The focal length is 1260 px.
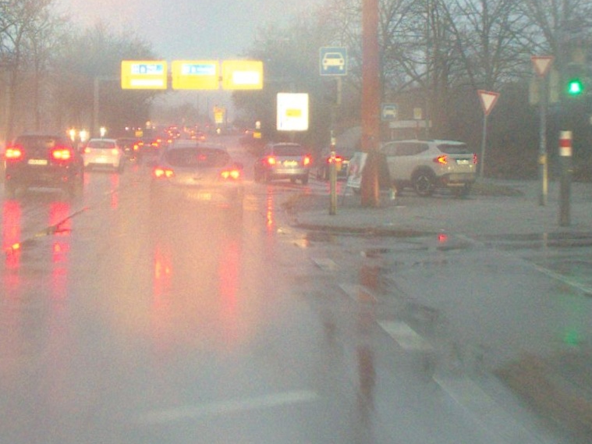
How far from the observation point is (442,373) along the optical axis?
8599mm

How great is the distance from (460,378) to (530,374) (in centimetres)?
47

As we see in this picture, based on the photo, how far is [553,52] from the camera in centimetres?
3108

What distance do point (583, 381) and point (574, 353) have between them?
1.21m

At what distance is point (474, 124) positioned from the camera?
40.4 m

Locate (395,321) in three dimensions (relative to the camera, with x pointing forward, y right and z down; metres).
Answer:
(11.03, 0.86, 0.82)

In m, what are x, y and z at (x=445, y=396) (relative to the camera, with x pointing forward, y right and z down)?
(8.30, 0.96, 1.07)

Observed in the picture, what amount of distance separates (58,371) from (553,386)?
10.7 feet

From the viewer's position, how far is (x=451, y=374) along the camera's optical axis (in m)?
8.62

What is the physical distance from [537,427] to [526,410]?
143mm

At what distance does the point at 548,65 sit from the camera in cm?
3113

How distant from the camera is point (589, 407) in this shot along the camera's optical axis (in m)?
7.31

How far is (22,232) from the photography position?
31930 mm

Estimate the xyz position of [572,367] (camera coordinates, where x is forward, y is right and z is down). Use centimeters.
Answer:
(867, 185, 92)

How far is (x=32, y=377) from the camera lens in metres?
8.25

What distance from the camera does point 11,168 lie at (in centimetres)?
3182
